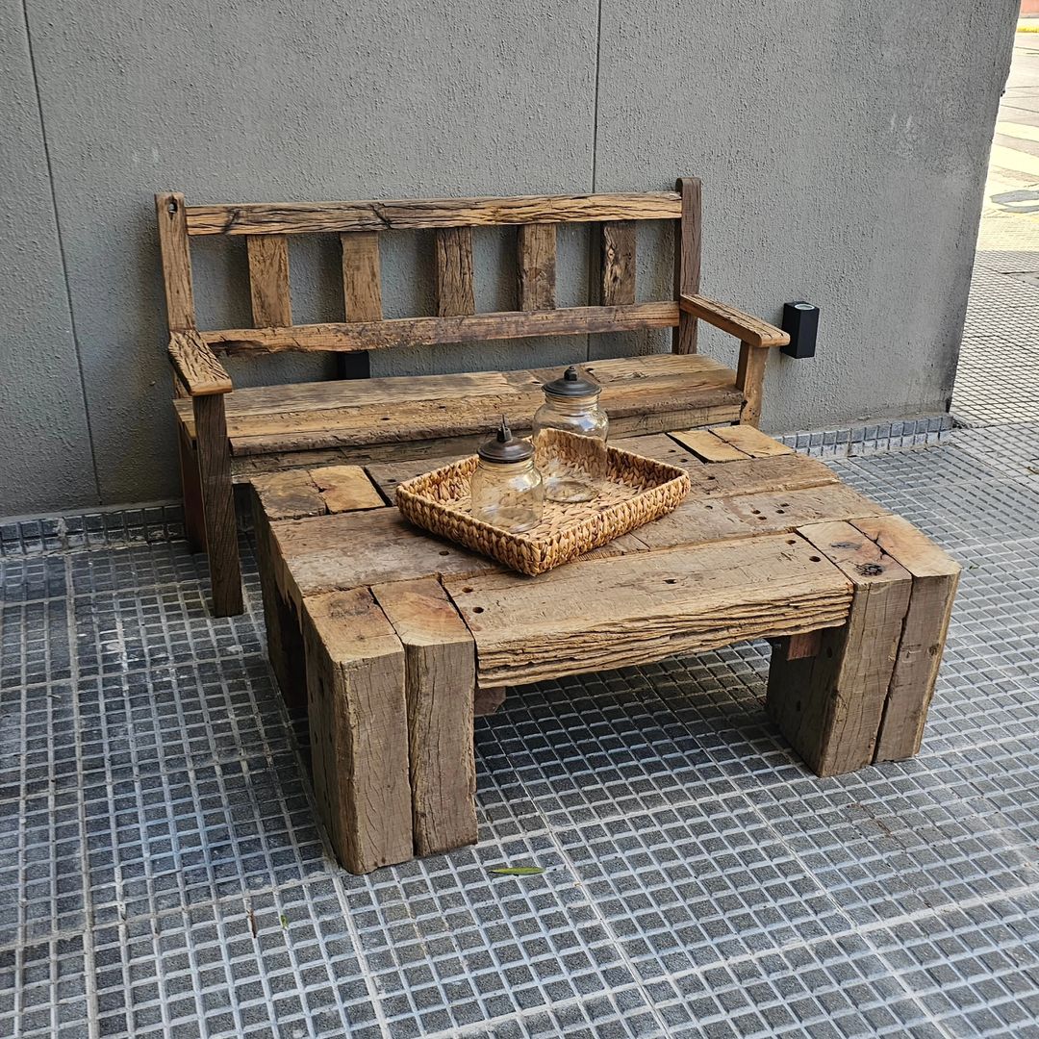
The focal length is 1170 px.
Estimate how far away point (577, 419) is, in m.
2.51
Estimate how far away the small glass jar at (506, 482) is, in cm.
226.6
